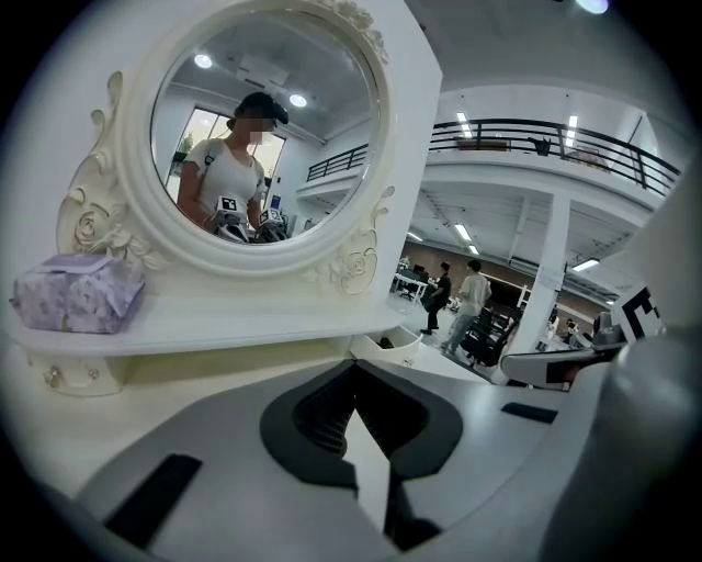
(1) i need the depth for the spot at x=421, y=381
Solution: About 7.5 centimetres.
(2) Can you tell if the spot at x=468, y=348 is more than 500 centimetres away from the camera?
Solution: No.
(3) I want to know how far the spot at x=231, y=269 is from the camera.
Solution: About 22.4 centimetres.
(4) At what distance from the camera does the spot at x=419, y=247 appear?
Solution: About 484.1 centimetres.
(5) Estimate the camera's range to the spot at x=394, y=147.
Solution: About 35.2 centimetres.
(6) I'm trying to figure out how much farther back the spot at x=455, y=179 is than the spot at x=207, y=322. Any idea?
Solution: About 175.2 centimetres.
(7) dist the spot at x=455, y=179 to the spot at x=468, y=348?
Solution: About 239.4 centimetres.
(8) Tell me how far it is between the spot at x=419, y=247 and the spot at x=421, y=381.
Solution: About 527.9 centimetres.
